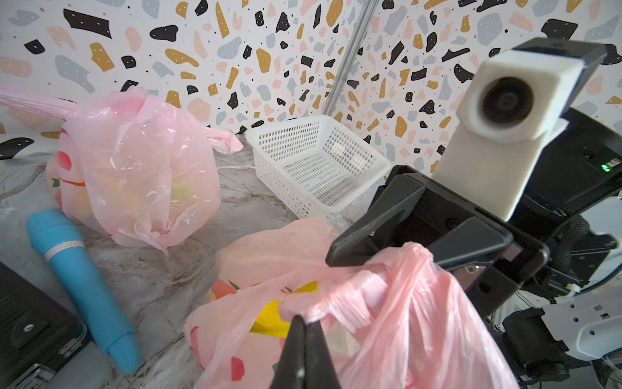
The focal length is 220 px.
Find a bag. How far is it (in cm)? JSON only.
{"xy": [132, 173], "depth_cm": 26.0}
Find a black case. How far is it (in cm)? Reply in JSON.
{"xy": [50, 338], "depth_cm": 20.5}
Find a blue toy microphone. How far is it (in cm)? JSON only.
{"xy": [57, 242], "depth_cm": 27.6}
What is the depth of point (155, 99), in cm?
30.7
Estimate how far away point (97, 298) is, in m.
0.263
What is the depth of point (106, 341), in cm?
24.3
